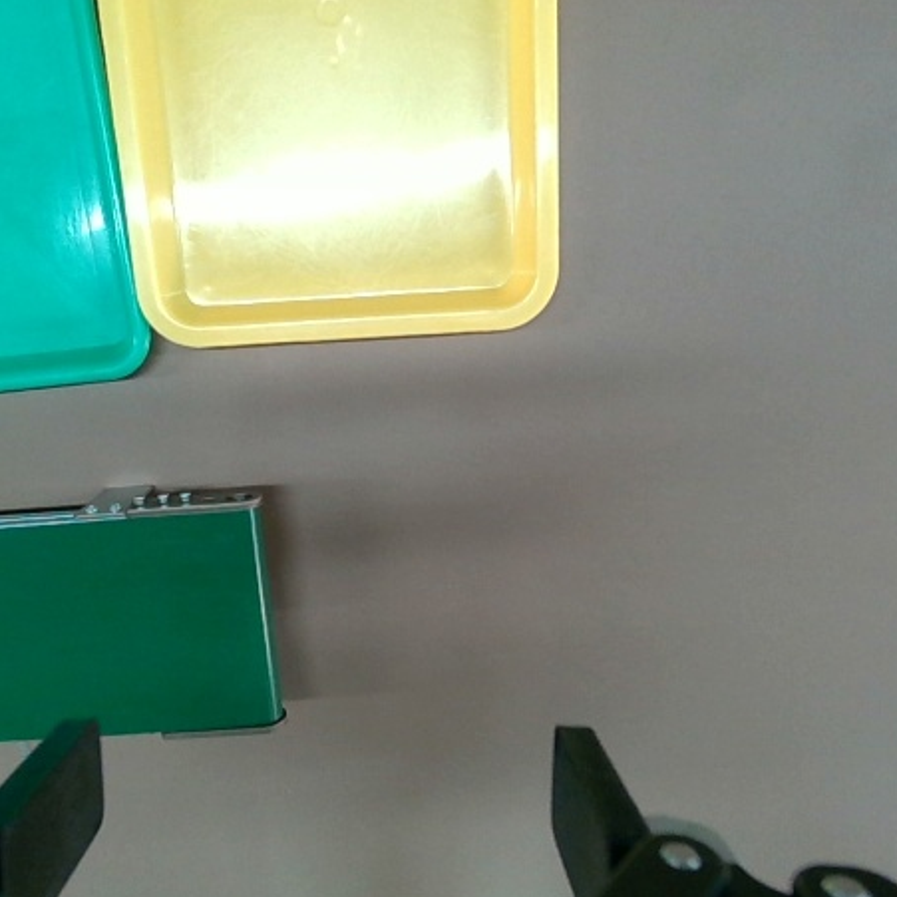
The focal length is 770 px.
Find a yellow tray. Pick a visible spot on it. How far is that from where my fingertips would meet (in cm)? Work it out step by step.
Where the fingertips would meet: pixel (334, 745), depth ≈ 16.4 cm
Yellow tray: pixel (337, 148), depth ≈ 48.5 cm
Ahead = object depth - fingertip depth = 48.5 - 16.4 = 32.1 cm
Right of the fingertips ≈ -2.0 cm
Down from the fingertips ≈ -26.0 cm
Distance = √(ahead² + right² + down²) = √(32.1² + (-2.0)² + (-26.0)²) = 41.4 cm
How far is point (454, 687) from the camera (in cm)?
58.0
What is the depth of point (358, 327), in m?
0.491
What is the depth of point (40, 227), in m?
0.496
